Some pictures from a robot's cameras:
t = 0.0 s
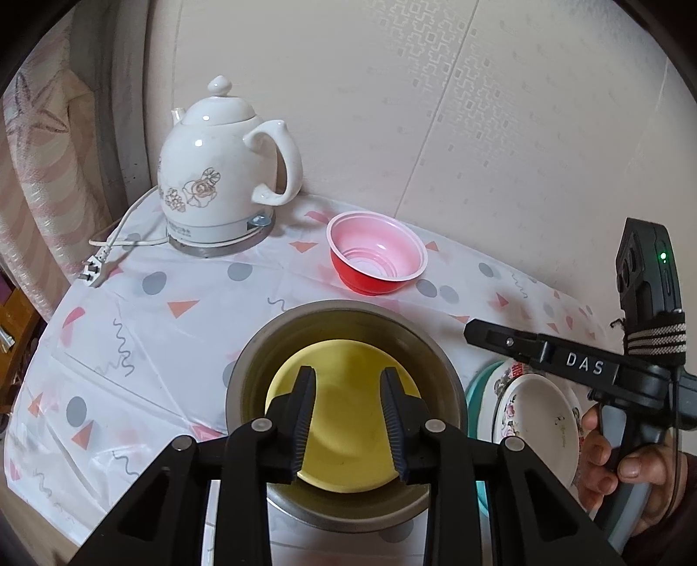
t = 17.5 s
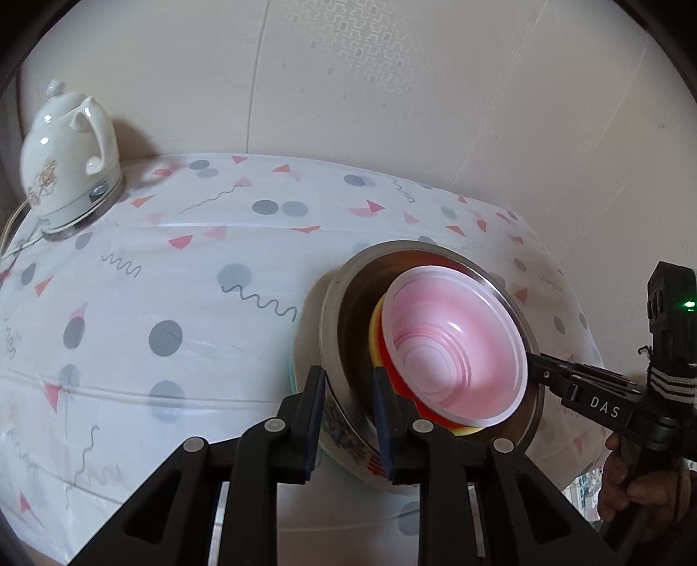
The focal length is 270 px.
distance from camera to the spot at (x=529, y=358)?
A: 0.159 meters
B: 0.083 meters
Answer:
A
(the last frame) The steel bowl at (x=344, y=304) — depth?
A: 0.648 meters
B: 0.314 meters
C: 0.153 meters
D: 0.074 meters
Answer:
C
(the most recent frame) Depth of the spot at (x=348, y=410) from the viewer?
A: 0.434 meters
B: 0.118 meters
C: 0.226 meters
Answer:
B
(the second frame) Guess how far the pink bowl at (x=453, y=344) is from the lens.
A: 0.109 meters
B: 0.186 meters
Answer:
B
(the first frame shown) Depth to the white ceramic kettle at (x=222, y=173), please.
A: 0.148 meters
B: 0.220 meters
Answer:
B
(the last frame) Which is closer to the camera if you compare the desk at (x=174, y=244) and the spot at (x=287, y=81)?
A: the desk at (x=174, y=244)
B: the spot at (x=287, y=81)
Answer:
A
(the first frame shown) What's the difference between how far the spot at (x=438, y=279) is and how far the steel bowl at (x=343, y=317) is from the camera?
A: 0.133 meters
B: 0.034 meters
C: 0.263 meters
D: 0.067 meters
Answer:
A
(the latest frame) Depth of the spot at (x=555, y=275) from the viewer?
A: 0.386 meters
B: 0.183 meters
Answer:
A
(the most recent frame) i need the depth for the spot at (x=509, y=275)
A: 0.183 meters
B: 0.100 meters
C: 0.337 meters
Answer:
C
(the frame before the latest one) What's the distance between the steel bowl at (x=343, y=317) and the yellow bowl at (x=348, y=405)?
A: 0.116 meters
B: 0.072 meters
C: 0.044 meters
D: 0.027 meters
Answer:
B
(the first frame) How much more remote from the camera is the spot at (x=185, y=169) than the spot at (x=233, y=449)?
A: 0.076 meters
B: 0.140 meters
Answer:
B
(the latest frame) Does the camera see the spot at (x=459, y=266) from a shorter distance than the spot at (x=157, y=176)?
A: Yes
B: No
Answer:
A
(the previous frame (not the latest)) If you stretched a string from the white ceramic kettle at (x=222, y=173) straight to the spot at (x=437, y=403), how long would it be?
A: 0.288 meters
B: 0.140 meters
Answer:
A
